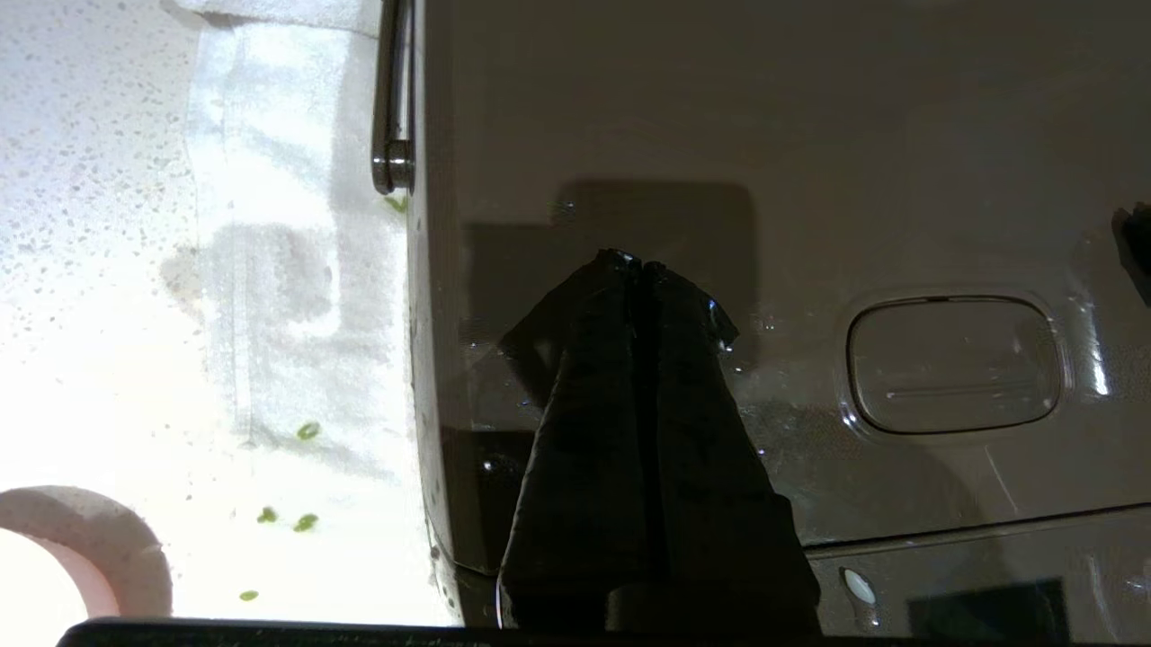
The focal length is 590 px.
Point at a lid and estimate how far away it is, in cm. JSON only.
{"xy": [808, 162], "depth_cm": 19.7}
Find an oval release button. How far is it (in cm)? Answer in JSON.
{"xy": [956, 365], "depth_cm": 19.0}
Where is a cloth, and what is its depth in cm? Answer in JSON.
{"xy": [269, 270], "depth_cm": 30.7}
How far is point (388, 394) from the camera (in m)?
0.308
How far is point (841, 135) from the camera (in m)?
0.199
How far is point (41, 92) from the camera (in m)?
0.304
